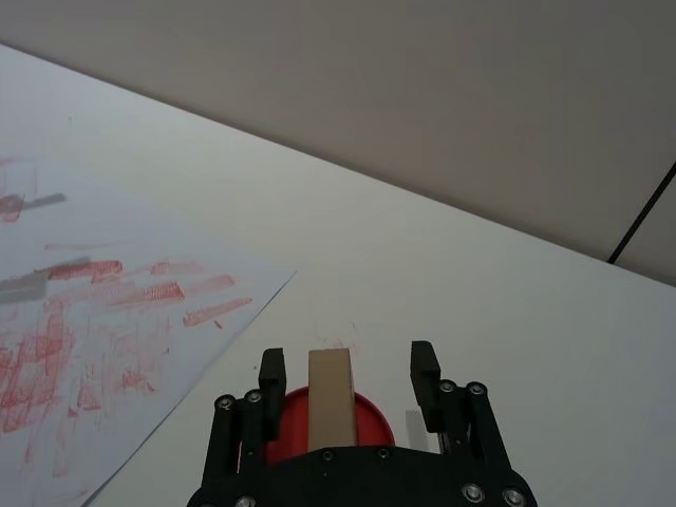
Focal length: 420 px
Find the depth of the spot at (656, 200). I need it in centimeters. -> The distance between the lens and the spot at (656, 200) is 28.3 centimeters.
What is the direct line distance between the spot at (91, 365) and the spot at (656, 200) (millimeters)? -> Between the spot at (91, 365) and the spot at (656, 200), the distance is 369 millimeters.
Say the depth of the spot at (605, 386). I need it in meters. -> From the viewpoint of this photo, the spot at (605, 386) is 0.242 meters away.
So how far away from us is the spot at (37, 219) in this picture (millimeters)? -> From the lens, the spot at (37, 219) is about 305 millimeters away.
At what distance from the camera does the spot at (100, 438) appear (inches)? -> The spot at (100, 438) is at a depth of 7.5 inches.
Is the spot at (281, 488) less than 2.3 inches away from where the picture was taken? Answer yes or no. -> no
